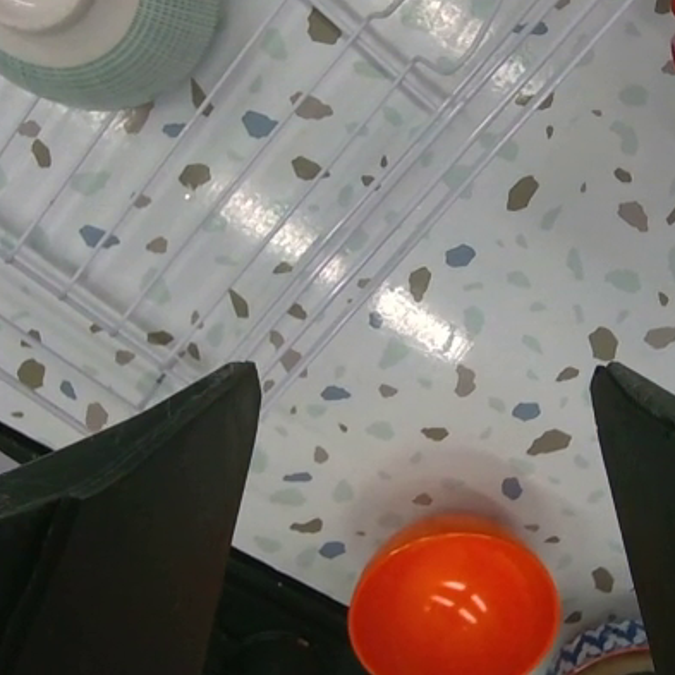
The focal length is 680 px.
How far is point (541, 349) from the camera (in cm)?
37.8
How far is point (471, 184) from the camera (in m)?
0.35
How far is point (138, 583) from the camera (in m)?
0.09
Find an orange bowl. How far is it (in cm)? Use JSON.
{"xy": [456, 607], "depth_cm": 39.7}
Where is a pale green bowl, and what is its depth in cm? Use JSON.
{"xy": [172, 26], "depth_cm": 27.2}
